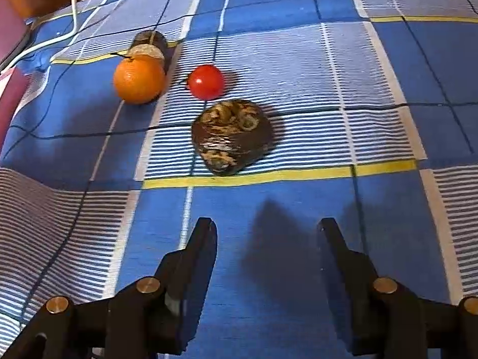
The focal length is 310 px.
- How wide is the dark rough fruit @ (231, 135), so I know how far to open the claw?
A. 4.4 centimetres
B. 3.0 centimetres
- A
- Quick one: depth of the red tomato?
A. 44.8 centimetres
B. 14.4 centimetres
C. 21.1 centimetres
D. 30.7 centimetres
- C
